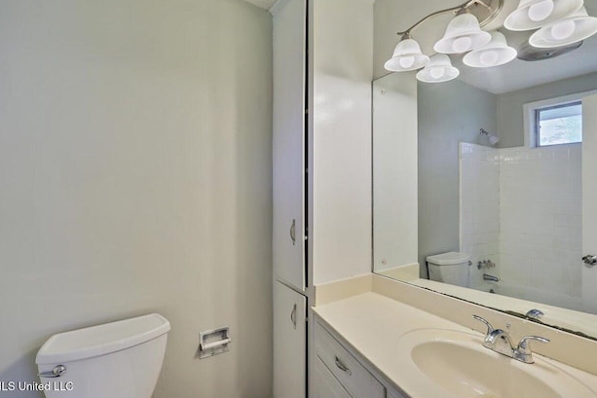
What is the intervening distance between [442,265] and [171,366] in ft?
4.81

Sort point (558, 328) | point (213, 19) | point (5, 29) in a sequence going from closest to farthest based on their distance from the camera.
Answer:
point (558, 328) < point (5, 29) < point (213, 19)

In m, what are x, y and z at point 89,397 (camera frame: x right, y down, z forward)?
(-0.81, 0.77, 1.07)

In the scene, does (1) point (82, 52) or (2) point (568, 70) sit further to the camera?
(1) point (82, 52)

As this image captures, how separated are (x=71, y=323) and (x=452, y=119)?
2.01 metres

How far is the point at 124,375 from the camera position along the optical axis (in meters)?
1.13

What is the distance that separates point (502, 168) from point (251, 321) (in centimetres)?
153

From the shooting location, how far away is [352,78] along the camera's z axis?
1471 millimetres

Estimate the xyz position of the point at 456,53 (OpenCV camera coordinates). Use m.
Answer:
(0.68, -0.63, 1.16)

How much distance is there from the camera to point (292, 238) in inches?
57.3

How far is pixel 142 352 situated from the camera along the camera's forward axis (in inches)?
46.2

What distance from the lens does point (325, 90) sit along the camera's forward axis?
1367 millimetres

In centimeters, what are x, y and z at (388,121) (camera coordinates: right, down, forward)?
(51, -44, 154)

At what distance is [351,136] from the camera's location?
57.6 inches

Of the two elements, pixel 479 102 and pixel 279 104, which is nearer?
pixel 479 102

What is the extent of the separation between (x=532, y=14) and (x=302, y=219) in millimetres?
1149

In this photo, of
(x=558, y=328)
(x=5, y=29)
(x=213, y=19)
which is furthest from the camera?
(x=213, y=19)

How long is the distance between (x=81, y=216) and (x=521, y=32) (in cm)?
194

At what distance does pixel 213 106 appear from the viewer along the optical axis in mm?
1528

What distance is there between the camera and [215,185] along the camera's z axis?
1.54 m

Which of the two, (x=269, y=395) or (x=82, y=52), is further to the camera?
(x=269, y=395)

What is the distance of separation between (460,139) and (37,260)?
6.44 feet

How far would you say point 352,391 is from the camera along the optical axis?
986mm
